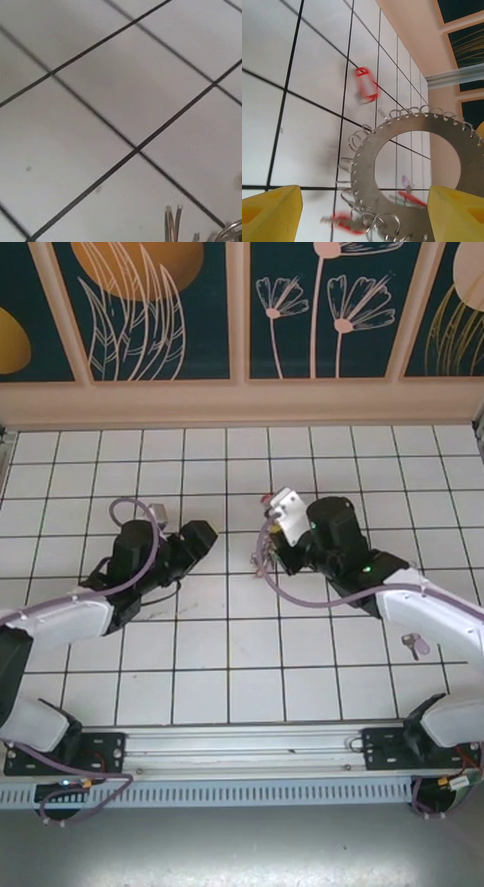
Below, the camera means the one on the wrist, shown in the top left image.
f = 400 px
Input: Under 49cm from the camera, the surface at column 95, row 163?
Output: yes
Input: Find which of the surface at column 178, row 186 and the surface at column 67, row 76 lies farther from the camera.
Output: surface at column 67, row 76
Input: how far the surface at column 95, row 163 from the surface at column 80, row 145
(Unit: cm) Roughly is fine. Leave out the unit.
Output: 2
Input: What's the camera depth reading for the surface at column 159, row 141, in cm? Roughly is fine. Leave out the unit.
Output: 31
